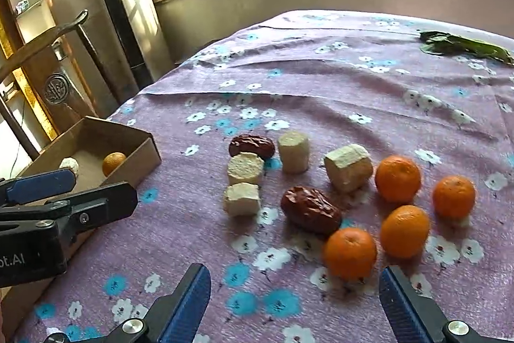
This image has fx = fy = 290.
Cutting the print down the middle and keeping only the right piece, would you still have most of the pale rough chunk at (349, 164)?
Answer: yes
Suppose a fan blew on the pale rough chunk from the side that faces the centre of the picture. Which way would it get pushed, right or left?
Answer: right
